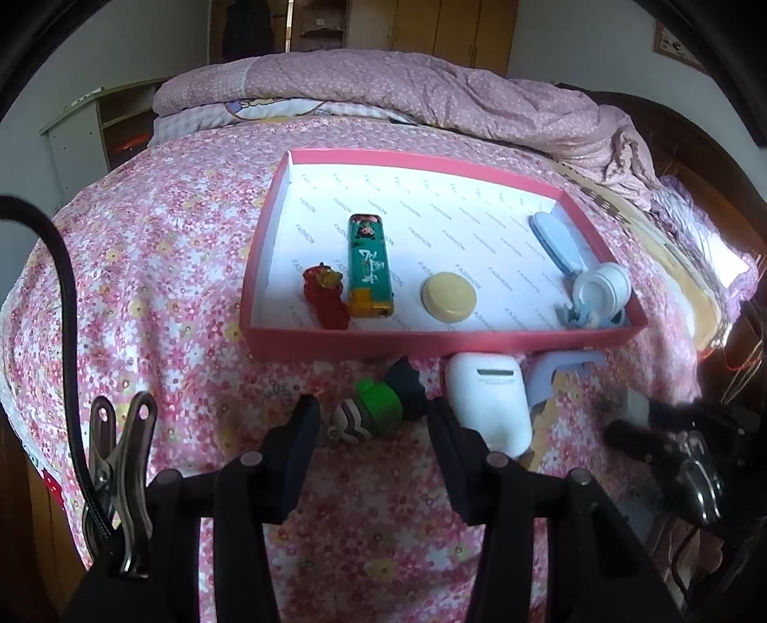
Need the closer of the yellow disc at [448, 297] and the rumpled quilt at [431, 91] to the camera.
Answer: The yellow disc
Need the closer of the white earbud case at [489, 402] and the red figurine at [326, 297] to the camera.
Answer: The white earbud case
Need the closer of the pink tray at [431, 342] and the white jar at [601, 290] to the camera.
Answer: The pink tray
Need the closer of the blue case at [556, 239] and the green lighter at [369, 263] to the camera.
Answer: The green lighter
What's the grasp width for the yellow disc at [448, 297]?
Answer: 33 millimeters
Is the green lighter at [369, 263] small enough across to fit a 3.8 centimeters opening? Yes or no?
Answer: Yes
